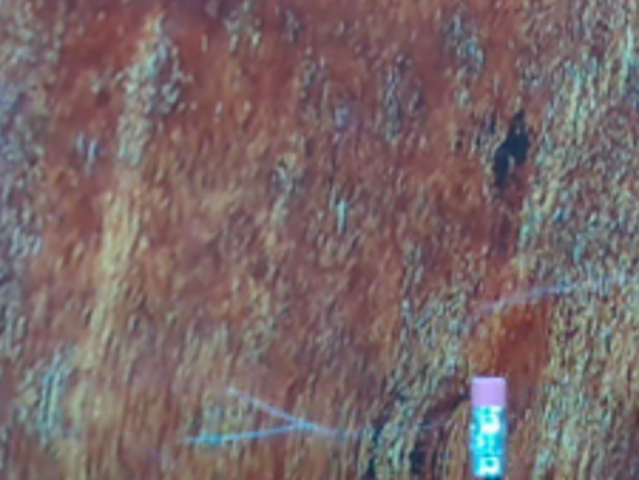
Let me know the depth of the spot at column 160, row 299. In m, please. 0.314 m
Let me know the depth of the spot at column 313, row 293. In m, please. 0.310 m
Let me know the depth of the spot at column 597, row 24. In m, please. 0.304 m
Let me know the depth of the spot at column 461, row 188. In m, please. 0.306 m
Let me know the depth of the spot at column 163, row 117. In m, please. 0.317 m
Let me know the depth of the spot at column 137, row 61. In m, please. 0.319 m
